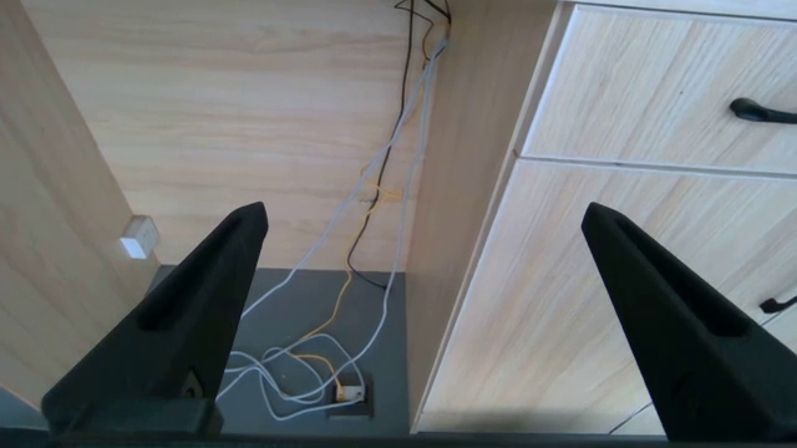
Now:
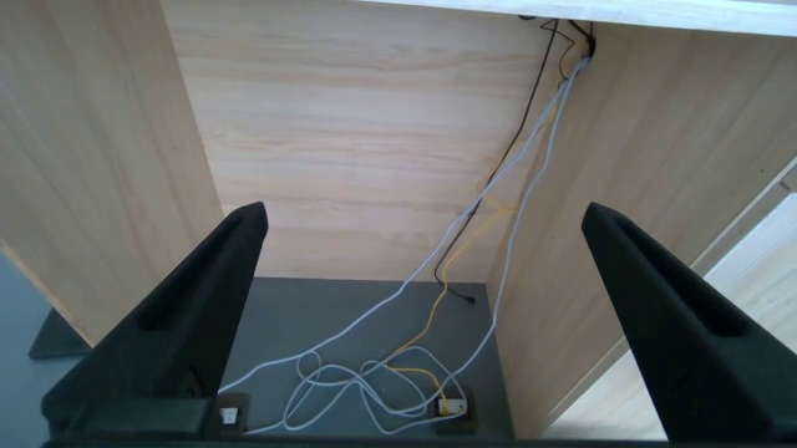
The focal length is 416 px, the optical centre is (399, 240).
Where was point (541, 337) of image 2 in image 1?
[421, 324]
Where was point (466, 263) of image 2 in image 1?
[374, 251]
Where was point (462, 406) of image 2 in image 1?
[360, 393]
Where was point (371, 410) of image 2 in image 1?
[267, 395]
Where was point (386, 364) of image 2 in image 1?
[289, 350]
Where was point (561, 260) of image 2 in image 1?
[431, 244]
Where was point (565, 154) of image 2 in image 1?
[436, 137]
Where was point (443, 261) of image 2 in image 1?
[353, 250]
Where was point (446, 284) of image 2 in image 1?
[364, 273]
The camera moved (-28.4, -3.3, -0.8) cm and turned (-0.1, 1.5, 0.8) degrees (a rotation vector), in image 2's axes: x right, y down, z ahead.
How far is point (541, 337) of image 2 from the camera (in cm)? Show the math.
Same point in image 1: (421, 324)
Lens distortion: small
Without the rotation = (421, 324) rotated by (0.1, -1.5, -0.8) degrees = (411, 323)
Disparity in x = 411 - 541 = -130 px
Pixels from centre = 411 - 399 = 12 px
Depth = (focal length * move right - pixels from centre * move ahead) / disparity = (416 * (-28.4) - 12 * (-0.8)) / (-130) = (-11814.4 - (-9.6)) / (-130) = -11804.8 / (-130) = 90.8 cm
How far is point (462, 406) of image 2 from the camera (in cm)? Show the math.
Same point in image 1: (360, 393)
Lens distortion: small
Without the rotation = (360, 393) rotated by (0.1, -1.5, -0.8) degrees = (351, 393)
Disparity in x = 351 - 462 = -111 px
Pixels from centre = 351 - 399 = -48 px
Depth = (focal length * move right - pixels from centre * move ahead) / disparity = (416 * (-28.4) - (-48) * (-0.8)) / (-111) = (-11814.4 - 38.4) / (-111) = -11852.8 / (-111) = 106.8 cm
